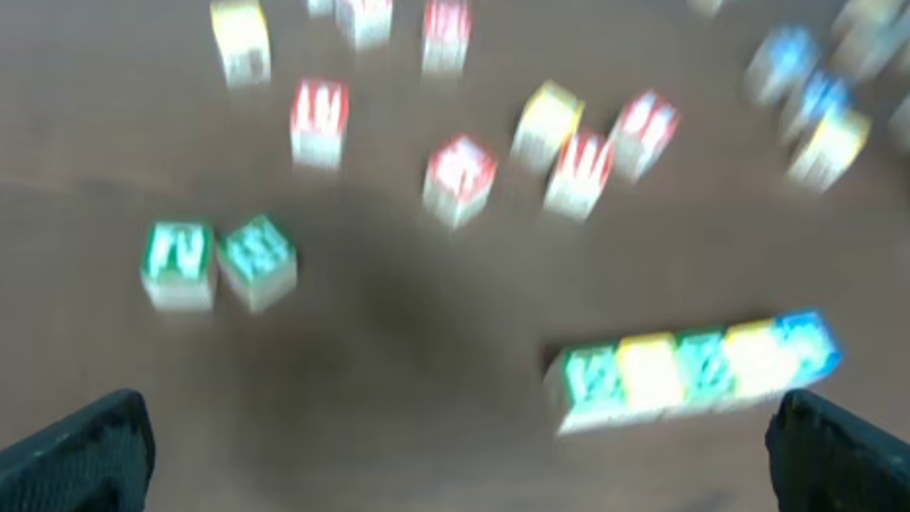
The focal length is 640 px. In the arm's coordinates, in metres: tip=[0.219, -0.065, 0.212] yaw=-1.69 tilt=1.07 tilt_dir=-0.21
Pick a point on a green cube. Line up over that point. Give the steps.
Green cube: at (179, 271)
Where the gripper would land: below the picture
Gap right in the picture ≈ -0.101 m
Gap up in the picture ≈ 0.119 m
Picture right, in the arm's axes = (cos(yaw), sin(yaw)) = (cos(-1.69), sin(-1.69)) = (-0.119, -0.993)
Picture up, in the arm's axes = (-sin(yaw), cos(yaw)) = (0.993, -0.119)
Move = gap right × picture right + gap up × picture up = -0.101 × (-0.119, -0.993) + 0.119 × (0.993, -0.119) = (0.130, 0.086) m
Goal = tip + move = (0.219, -0.065) + (0.130, 0.086) = (0.349, 0.021) m
Length of the move = √(0.130² + 0.086²) = 0.156 m
Lined up before the move (within 0.02 m)? 0.156 ≥ 0.02, so no
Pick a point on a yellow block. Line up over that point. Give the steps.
Yellow block: at (644, 352)
Where the gripper would land: below the picture
Gap right in the picture ≈ 0.131 m
Gap up in the picture ≈ 0.095 m
Picture right, in the arm's axes = (cos(yaw), sin(yaw)) = (cos(-1.69), sin(-1.69)) = (-0.119, -0.993)
Picture up, in the arm's axes = (-sin(yaw), cos(yaw)) = (0.993, -0.119)
Move = gap right × picture right + gap up × picture up = 0.131 × (-0.119, -0.993) + 0.095 × (0.993, -0.119) = (0.079, -0.141) m
Goal = tip + move = (0.219, -0.065) + (0.079, -0.141) = (0.298, -0.206) m
Length of the move = √(0.079² + (-0.141)²) = 0.162 m
Lined up before the move (within 0.02 m)? 0.162 ≥ 0.02, so no
